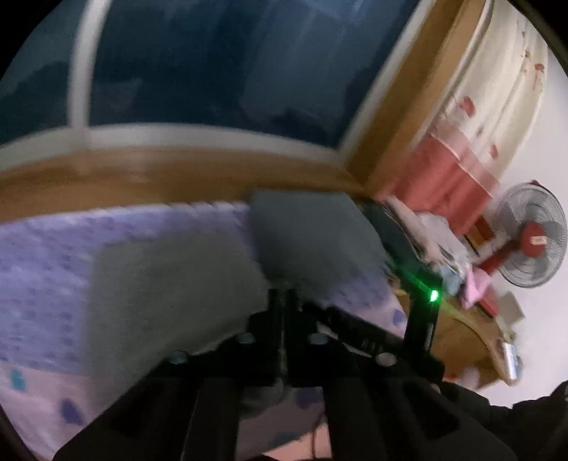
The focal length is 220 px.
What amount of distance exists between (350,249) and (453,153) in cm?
43.1

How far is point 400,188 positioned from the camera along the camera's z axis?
568 millimetres

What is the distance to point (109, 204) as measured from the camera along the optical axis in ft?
0.985

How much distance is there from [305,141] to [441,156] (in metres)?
0.386

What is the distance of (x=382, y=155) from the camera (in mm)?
498

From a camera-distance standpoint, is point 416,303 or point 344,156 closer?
point 416,303

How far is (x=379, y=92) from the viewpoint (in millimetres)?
430

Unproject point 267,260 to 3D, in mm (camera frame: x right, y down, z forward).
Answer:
(-24, 34, 354)

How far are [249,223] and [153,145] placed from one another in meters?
0.255

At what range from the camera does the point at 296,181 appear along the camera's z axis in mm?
467

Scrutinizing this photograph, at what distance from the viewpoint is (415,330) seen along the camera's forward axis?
16.2 cm

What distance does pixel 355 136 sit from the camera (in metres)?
0.528

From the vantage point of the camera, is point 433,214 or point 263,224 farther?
point 433,214

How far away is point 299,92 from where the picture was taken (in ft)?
1.274

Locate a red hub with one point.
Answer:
[533, 238]

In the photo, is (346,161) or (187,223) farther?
(346,161)

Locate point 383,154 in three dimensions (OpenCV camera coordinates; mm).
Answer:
(263, -222, 494)

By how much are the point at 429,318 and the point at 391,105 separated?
20.55 inches
